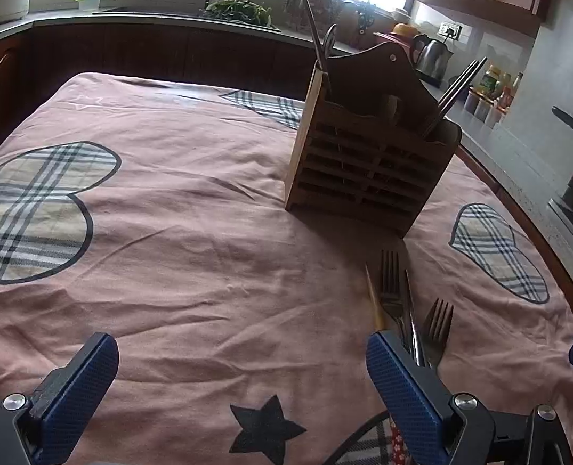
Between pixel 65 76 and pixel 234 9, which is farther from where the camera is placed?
pixel 234 9

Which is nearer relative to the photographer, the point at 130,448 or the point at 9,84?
the point at 130,448

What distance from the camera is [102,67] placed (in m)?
1.082

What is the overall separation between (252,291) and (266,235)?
0.064 metres

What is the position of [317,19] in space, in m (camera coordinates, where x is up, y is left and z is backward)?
(1.078, -0.195, -1.420)

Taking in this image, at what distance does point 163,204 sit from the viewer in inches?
10.73

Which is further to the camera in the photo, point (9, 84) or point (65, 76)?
point (65, 76)

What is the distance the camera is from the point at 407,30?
147.8 cm

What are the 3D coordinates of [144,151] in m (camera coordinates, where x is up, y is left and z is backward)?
(0.091, 0.154, -0.330)

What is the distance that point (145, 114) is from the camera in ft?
1.322

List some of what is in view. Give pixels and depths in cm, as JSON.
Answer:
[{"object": "pink cloth", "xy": [159, 234], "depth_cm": 24.4}, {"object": "wooden chopstick", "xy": [376, 303], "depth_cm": 25.8}, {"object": "wooden slatted utensil holder", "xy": [367, 170], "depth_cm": 30.1}]

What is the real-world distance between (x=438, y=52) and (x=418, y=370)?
1606 mm

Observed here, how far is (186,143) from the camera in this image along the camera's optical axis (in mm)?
366

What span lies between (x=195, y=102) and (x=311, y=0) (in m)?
1.313

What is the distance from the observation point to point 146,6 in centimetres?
133.3

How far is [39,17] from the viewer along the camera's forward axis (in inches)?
35.42

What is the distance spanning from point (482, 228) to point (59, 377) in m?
0.507

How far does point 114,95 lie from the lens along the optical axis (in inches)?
17.12
